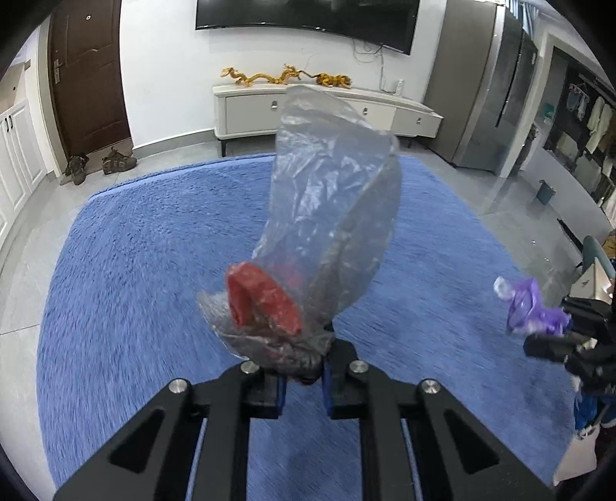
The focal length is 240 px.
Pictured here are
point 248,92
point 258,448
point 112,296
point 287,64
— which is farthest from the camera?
point 287,64

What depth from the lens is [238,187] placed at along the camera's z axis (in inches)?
10.54

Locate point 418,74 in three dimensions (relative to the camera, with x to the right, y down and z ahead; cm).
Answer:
(100.8, -163.5, 142.5)

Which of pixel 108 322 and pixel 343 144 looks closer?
pixel 343 144

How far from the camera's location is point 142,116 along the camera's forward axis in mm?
1048

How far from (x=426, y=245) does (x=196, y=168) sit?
0.312 meters

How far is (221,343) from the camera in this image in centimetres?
15.2

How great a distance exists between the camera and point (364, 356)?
0.158m

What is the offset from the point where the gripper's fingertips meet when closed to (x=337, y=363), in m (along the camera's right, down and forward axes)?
(0.012, 0.004, -0.049)

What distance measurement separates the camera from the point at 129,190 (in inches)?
9.68

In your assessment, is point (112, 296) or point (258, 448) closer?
point (258, 448)

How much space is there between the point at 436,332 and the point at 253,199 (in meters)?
0.228

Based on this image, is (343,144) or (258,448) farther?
(258,448)

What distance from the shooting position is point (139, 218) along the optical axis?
217mm

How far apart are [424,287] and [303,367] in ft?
0.549

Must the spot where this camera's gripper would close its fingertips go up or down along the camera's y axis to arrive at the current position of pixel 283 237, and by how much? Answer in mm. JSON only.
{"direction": "up", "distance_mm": 42}

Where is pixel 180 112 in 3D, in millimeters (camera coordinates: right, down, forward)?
(-798, -953, 1155)

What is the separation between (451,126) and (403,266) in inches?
82.18

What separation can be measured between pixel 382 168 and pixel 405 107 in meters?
1.890

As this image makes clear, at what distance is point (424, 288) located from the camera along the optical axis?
202mm

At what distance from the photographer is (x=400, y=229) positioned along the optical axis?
9.91 inches

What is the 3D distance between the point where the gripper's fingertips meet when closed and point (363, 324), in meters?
0.065

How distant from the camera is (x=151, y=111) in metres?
1.054

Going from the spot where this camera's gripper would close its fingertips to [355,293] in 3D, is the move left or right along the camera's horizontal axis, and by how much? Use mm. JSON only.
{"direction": "right", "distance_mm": 20}

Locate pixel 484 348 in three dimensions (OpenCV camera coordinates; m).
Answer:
(0.170, 0.083, 0.163)

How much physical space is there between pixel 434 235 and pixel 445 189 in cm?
15.1

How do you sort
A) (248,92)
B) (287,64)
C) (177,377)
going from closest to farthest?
(177,377), (248,92), (287,64)
